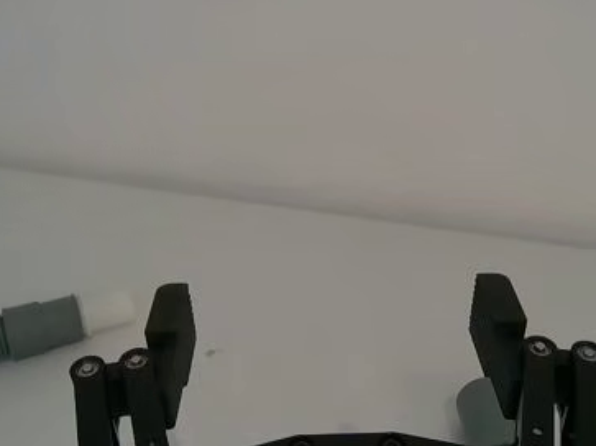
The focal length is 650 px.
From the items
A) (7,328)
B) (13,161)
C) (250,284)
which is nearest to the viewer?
(7,328)

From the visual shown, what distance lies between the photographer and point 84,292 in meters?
0.38

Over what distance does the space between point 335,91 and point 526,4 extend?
4.86 inches

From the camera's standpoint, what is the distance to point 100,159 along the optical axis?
1.583 feet

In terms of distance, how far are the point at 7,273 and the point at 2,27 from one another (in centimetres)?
17.2

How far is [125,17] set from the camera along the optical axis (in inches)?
16.40

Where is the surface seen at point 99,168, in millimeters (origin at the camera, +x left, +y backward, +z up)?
(149, -488, 41)

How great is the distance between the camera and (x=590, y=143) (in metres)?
0.39

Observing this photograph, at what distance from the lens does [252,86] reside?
42.4 centimetres

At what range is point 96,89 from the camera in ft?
1.48

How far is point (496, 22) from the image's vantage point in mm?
365

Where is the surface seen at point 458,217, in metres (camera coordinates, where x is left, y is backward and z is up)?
(-0.111, -0.443, 0.004)

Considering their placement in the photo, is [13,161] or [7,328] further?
[13,161]

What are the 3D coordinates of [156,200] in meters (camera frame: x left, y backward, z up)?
(0.101, -0.463, 0.016)

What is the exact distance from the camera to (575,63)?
14.48 inches

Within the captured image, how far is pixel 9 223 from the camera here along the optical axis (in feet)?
1.43

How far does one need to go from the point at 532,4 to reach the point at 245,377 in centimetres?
25.8

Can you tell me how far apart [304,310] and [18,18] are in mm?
273

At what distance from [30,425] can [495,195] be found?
0.31m

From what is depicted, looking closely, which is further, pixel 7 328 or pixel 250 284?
pixel 250 284

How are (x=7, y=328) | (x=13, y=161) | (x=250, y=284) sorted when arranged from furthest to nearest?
(x=13, y=161) → (x=250, y=284) → (x=7, y=328)

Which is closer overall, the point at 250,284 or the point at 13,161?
the point at 250,284

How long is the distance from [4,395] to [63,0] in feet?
0.82
